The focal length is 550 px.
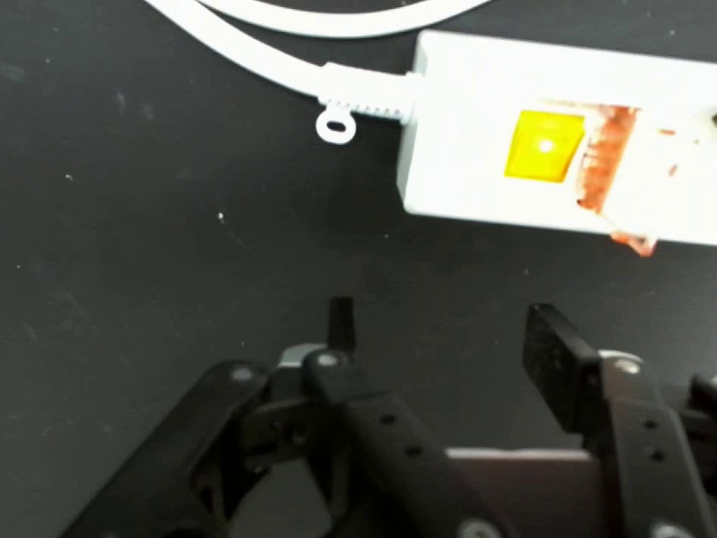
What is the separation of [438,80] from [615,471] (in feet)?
0.37

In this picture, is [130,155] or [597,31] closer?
[597,31]

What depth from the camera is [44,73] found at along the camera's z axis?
0.19 meters

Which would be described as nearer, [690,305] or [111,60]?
[111,60]

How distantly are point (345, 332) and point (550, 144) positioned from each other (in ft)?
0.28

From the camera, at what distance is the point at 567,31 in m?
0.18

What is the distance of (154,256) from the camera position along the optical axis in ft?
0.74

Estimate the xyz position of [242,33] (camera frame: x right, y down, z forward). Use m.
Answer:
(-0.038, -0.077, 0.179)

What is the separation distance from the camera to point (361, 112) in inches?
7.25

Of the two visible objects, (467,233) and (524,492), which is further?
(467,233)

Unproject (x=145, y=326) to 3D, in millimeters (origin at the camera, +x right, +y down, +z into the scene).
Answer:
(-96, 26, 245)

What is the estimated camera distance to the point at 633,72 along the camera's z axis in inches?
6.54

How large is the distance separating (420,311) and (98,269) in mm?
139

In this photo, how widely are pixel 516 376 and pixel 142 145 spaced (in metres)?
0.19

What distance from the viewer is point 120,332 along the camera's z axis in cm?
24.7

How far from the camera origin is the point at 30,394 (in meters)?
0.27

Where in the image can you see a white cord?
[252, 52]

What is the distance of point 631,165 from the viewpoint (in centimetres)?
16.7

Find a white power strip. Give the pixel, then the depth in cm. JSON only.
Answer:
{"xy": [469, 168], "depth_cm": 17.1}
